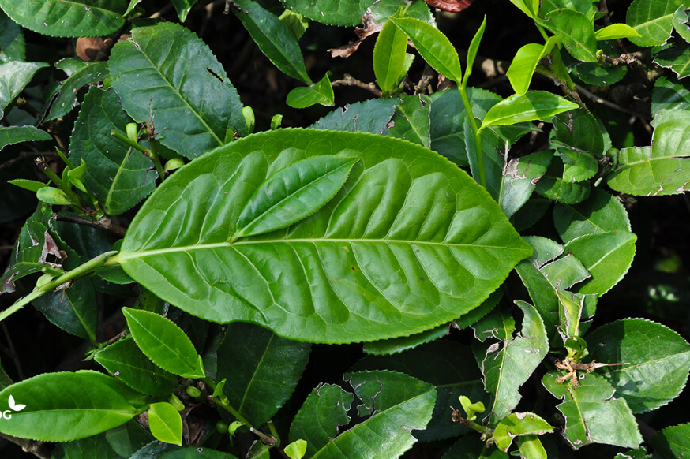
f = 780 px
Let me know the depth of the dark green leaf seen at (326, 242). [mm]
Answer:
293 millimetres
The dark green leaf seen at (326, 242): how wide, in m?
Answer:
0.079 metres
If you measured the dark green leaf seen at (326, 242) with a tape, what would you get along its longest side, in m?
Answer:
0.150 metres
